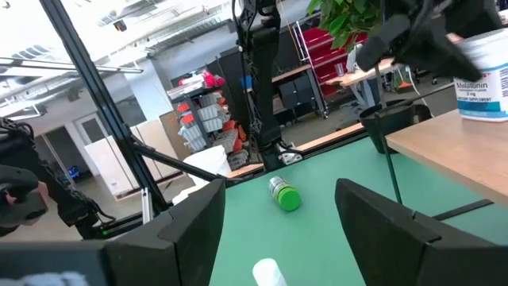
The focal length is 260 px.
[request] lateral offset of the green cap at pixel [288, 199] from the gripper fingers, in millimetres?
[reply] right: 56
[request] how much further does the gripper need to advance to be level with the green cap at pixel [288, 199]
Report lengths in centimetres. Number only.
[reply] 34.9
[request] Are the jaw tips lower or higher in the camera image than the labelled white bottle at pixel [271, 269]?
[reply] higher
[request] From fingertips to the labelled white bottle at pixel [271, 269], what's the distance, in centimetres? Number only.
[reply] 23.6
